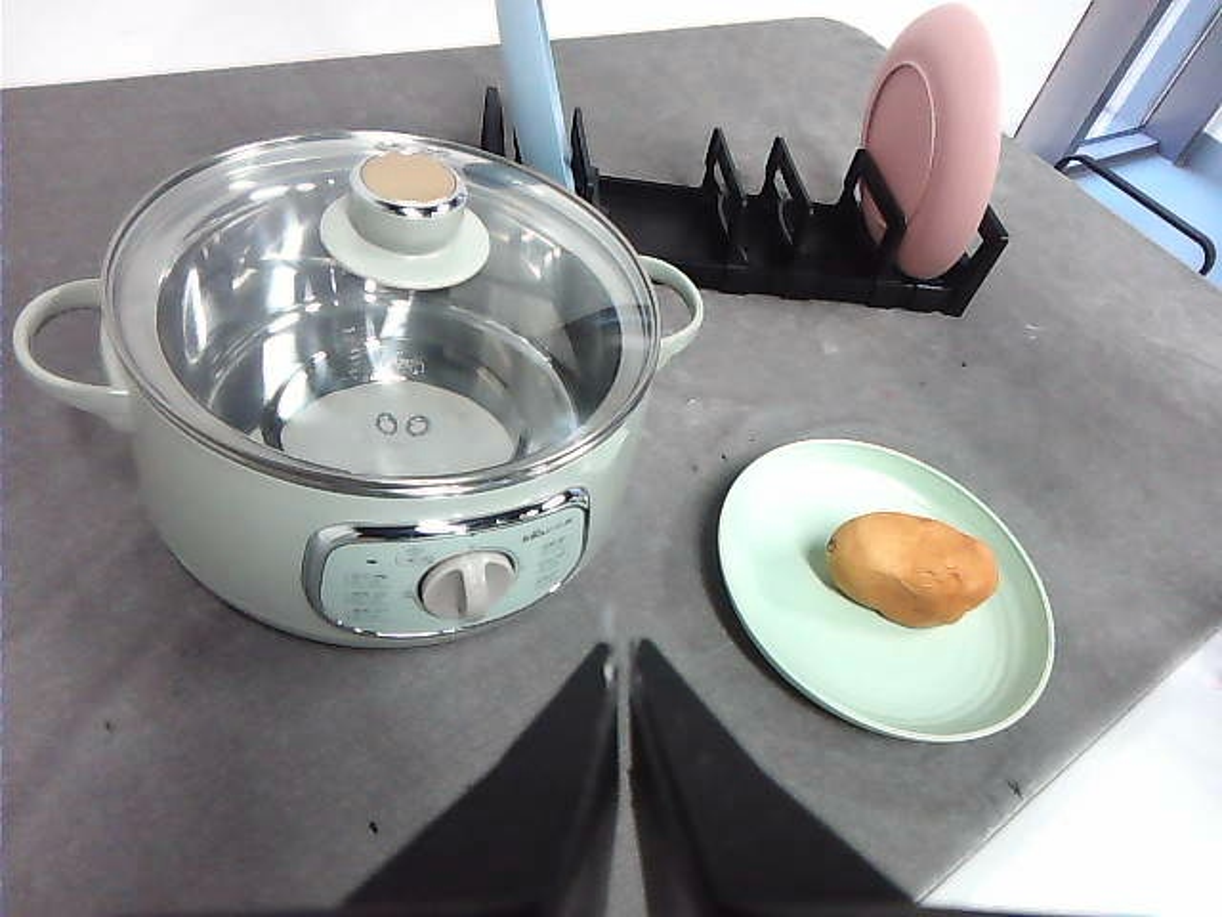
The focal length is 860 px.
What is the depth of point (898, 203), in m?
0.674
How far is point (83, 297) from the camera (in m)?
0.380
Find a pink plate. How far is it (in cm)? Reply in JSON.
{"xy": [930, 132], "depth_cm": 62.2}
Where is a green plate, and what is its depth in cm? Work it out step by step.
Location: (951, 682)
Edges: (722, 510), (1048, 673)
Span in the image = sqrt((1048 - 722)^2 + (673 - 510)^2) = 364 px
True span ≈ 20.0 cm
Depth = focal length * true span / span in the image = 860 * 20.0 / 364 = 47.3 cm
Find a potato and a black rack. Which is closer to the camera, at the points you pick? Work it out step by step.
Potato: at (902, 564), depth ≈ 47.9 cm
Black rack: at (783, 243), depth ≈ 69.6 cm
Comparison: 47.9 < 69.6
Closer: potato
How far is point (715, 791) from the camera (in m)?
0.086
